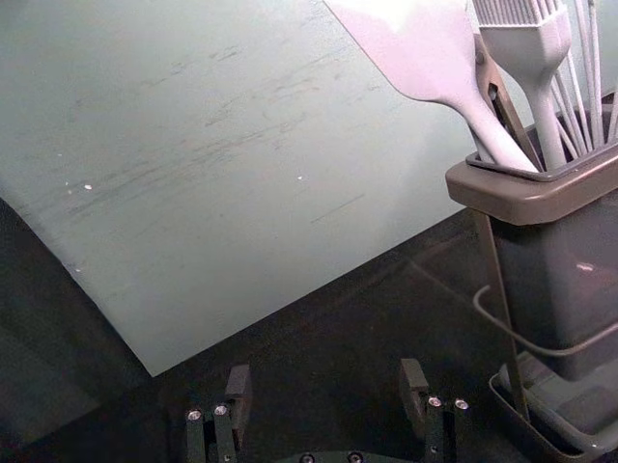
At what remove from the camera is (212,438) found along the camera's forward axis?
0.438 ft

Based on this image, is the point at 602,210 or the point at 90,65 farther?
the point at 90,65

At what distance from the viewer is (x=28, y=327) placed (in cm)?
55.1

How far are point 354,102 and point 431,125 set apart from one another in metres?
0.17

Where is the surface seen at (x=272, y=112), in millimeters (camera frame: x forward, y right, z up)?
(660, -65, 197)

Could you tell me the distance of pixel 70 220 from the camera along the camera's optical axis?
608 millimetres

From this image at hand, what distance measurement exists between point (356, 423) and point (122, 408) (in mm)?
252

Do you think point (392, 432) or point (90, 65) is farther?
point (90, 65)

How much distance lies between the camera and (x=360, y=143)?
0.72 metres

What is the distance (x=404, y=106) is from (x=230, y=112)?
33.2cm

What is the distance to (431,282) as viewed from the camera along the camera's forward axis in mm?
372

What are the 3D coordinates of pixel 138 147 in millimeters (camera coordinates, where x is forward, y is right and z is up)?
(609, -277, 126)

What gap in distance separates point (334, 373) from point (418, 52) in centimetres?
25.4

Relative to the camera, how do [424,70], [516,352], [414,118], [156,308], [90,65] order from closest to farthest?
[424,70]
[516,352]
[90,65]
[156,308]
[414,118]

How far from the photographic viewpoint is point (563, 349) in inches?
7.10

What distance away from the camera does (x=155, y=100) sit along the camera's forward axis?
1.966ft

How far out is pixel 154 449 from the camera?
1.029ft

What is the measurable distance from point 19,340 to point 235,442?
22.85 inches

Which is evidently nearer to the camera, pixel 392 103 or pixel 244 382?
pixel 244 382

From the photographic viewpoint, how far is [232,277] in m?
0.72

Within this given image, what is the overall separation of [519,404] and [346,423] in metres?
0.11

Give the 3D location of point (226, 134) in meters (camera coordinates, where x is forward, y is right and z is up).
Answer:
(0.646, -0.143, 0.155)

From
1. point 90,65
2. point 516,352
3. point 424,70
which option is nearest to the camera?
point 424,70
